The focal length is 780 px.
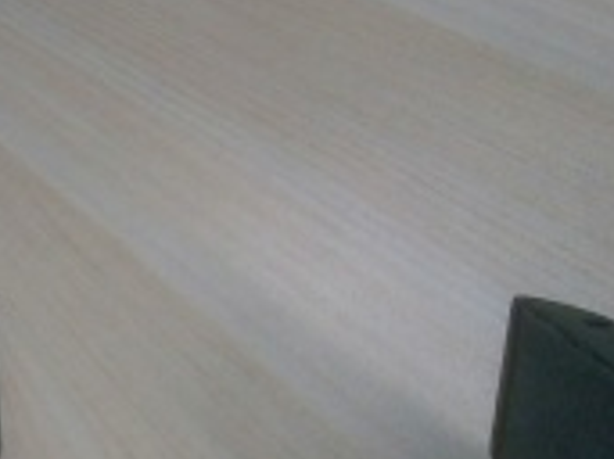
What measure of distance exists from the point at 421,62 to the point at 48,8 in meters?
0.11

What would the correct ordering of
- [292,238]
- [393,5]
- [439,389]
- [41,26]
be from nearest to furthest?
1. [439,389]
2. [292,238]
3. [393,5]
4. [41,26]

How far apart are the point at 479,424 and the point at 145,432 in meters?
0.06

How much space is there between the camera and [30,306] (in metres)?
0.17

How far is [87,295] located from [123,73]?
0.06 m

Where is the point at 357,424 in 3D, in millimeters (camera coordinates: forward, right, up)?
(139, 9, -35)

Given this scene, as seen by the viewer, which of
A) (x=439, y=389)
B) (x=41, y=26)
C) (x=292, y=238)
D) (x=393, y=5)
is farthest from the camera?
(x=41, y=26)

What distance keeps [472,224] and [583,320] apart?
0.06 meters

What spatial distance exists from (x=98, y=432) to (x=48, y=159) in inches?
2.90

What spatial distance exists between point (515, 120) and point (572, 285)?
37mm

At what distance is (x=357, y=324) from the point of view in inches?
5.84

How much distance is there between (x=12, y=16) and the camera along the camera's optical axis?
0.22 meters

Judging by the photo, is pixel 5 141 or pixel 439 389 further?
pixel 5 141

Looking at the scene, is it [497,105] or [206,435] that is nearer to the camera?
[206,435]

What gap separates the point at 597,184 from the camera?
152mm

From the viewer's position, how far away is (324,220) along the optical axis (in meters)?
0.16

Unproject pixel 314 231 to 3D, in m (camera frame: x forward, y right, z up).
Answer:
(0.160, 0.001, -0.001)

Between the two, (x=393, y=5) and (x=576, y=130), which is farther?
(x=393, y=5)

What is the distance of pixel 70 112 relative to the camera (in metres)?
0.19

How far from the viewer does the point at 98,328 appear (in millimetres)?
160

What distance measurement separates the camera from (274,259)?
159 millimetres

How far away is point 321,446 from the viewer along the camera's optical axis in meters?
0.14

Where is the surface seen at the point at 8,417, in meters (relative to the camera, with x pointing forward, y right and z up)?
(0.155, -0.062, -0.040)
